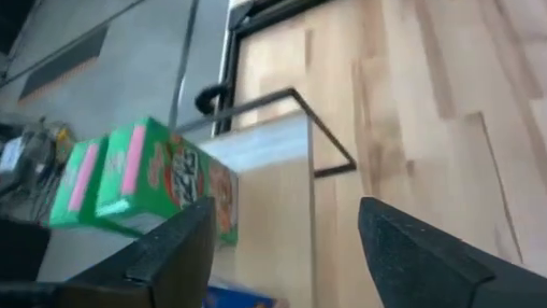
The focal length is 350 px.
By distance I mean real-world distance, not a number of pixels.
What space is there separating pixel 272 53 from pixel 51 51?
167.41 inches

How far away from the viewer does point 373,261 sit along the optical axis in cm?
9.7

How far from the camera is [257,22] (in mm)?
662

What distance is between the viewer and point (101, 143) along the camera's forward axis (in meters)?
0.274

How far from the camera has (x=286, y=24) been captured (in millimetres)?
639

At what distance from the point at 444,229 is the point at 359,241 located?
3.56 inches

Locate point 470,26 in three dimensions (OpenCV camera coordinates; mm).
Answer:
(251, -163, 452)

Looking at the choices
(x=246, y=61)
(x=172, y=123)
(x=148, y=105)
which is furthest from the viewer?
(x=148, y=105)

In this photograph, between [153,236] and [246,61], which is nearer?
[153,236]

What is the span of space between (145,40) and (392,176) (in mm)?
2809

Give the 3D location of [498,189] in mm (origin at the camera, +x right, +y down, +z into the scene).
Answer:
(227, 35, 361)

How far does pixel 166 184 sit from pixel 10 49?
584.8cm

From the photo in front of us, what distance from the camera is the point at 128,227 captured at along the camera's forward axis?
10.48 inches

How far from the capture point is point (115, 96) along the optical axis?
2647 millimetres

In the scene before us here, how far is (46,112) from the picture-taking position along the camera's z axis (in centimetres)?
320.0

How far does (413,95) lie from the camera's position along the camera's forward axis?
453 millimetres

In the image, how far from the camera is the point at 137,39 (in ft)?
9.415

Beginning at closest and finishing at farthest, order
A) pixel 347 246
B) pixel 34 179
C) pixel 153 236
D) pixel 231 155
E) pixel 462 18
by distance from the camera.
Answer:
pixel 153 236
pixel 231 155
pixel 347 246
pixel 462 18
pixel 34 179

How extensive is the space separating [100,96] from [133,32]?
637 mm

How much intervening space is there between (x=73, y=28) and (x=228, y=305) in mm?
4482

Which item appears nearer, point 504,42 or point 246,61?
point 504,42

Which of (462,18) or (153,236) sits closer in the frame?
(153,236)

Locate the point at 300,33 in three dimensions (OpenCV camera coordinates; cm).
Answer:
(4.6, -20.9, 60.8)
